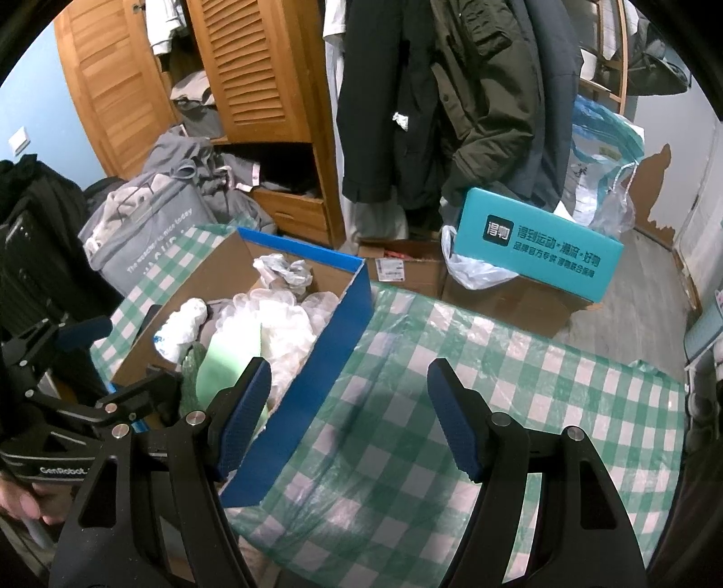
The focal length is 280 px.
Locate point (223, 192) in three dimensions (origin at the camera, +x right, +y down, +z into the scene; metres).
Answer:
(-0.477, -0.374, 0.923)

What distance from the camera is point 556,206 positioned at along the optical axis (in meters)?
0.382

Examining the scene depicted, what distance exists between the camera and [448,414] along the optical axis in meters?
0.088

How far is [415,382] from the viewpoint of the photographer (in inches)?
12.63

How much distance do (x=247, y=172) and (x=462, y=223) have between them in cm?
83.3

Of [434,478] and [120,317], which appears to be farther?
[120,317]

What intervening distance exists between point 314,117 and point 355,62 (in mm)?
257

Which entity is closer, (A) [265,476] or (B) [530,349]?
(A) [265,476]

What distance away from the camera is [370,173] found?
556mm

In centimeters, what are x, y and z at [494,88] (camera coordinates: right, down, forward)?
(24.1, -34.0, 32.5)

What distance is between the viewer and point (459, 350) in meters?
0.339

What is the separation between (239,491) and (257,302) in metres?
0.194

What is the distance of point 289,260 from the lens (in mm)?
386

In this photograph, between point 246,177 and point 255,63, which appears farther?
point 246,177

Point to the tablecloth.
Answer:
[519, 406]

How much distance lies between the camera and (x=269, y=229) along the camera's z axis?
1.014 meters

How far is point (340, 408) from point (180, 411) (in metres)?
0.214

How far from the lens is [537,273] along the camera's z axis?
1.451 feet
